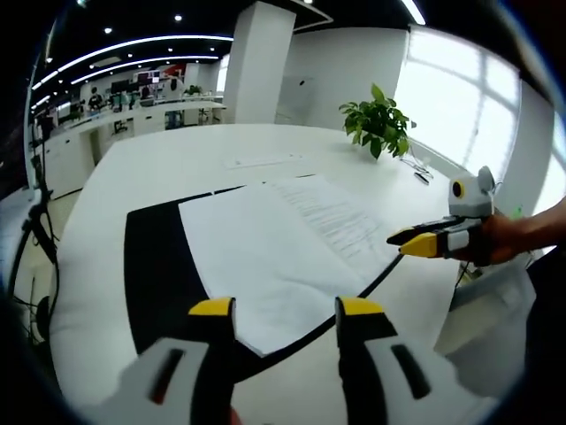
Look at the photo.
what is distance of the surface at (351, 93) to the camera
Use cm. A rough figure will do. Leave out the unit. 227
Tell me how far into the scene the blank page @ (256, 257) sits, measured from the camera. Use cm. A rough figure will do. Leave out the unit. 25
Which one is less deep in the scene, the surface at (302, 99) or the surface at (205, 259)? surface at (205, 259)
